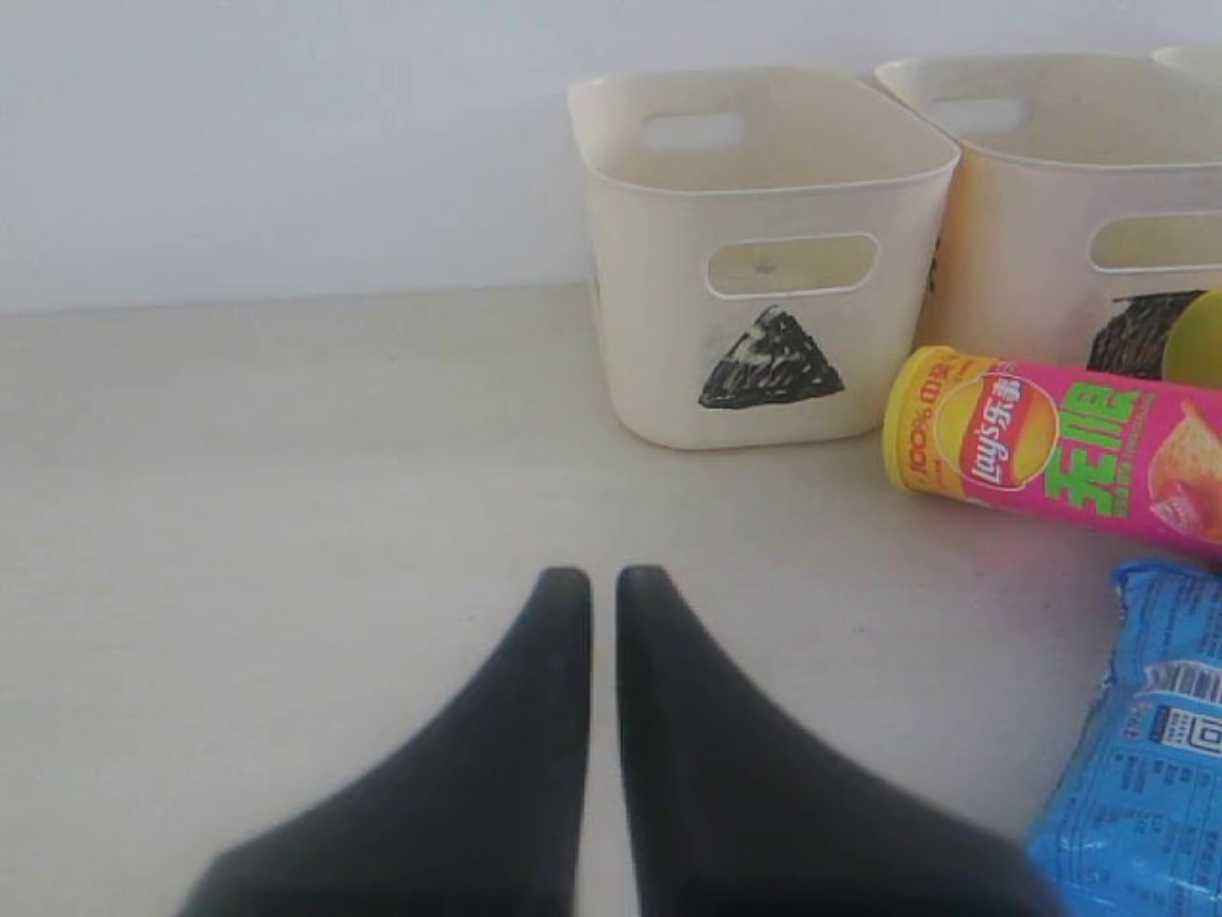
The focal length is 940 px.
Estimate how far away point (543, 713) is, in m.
0.08
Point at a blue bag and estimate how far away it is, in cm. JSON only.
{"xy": [1148, 767], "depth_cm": 25.3}
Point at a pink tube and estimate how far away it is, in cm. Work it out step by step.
Pixel: (1058, 444)
Edge pixels: (1047, 513), (1076, 369)
Span in the image = sqrt((1076 - 1047)**2 + (513 - 369)**2) = 147 px
Real span ~ 5.5 cm
Distance from the camera = focal length * real span / span in the image = 940 * 5.5 / 147 = 35.2 cm
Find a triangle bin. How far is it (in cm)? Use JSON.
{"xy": [661, 363], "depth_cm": 46.2}
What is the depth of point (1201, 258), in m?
0.48
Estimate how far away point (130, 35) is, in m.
0.58
